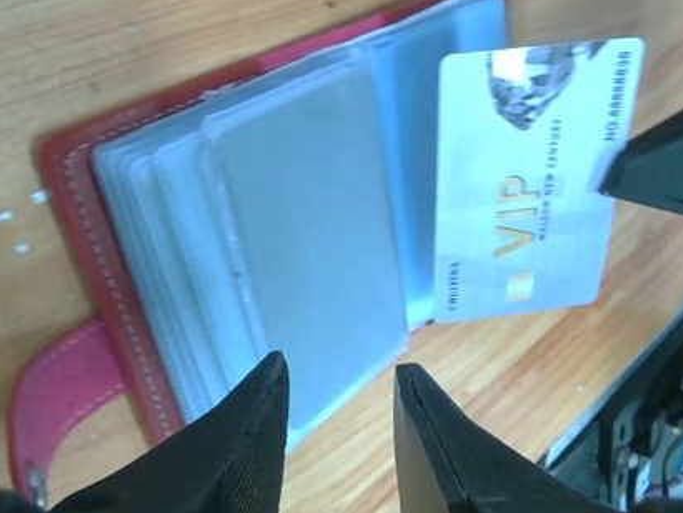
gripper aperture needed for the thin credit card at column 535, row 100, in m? around 0.047 metres
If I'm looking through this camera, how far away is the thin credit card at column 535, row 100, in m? around 0.190 metres
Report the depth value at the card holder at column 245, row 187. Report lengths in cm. around 16.6 centimetres
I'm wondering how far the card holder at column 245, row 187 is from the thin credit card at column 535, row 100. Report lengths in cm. around 8.1 centimetres
